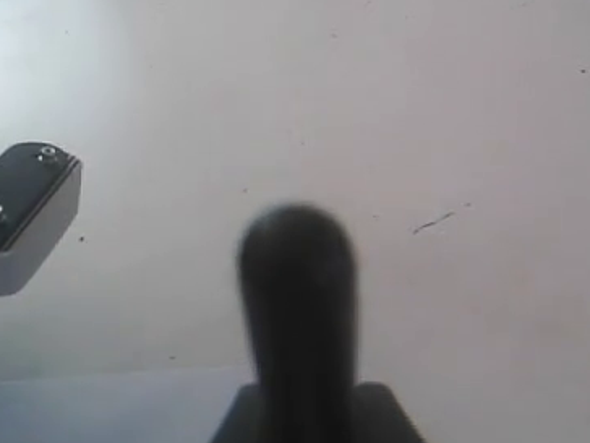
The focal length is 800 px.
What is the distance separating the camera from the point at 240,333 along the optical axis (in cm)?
42.1

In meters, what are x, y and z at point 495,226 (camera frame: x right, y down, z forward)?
(0.118, 0.003, 0.471)

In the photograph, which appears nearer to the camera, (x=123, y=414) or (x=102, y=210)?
(x=123, y=414)

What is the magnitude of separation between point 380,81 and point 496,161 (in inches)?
4.57

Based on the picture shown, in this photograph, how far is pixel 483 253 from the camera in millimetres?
456

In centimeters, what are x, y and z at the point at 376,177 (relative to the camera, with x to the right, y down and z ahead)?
(5.2, -2.8, 50.7)

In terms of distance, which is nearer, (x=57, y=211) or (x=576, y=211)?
(x=57, y=211)

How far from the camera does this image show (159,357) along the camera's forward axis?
41.0cm

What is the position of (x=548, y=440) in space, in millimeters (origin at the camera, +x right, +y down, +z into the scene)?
(117, 101, 368)

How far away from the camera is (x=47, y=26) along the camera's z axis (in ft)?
2.166

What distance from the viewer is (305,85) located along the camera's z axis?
58.6 centimetres

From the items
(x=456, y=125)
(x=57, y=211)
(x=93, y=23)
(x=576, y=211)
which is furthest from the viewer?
(x=93, y=23)

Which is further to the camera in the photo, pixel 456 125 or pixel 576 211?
pixel 456 125

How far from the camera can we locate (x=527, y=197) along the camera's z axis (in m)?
0.489

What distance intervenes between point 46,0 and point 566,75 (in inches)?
17.01

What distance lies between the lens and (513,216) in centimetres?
47.6

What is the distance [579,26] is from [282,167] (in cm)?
28.1

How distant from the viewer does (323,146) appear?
53.2 centimetres

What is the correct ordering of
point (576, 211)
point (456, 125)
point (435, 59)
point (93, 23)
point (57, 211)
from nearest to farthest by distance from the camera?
point (57, 211)
point (576, 211)
point (456, 125)
point (435, 59)
point (93, 23)

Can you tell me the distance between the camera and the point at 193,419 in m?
0.382

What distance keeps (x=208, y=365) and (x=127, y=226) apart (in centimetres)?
11.9

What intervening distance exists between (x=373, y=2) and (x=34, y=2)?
0.946 feet

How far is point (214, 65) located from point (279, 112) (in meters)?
0.080
